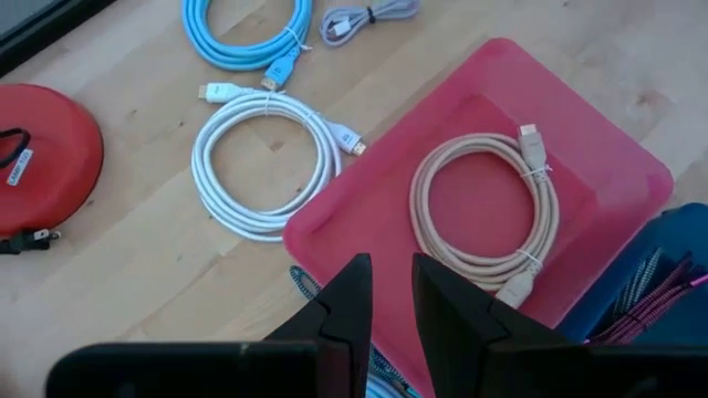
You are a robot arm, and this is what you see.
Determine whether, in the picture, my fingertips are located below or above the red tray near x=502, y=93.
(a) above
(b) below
(b) below
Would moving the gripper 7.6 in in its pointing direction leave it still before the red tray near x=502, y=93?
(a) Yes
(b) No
(a) Yes
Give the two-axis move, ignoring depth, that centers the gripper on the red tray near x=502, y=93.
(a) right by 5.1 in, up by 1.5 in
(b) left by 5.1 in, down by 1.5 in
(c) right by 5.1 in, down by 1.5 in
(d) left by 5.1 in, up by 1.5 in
(a) right by 5.1 in, up by 1.5 in
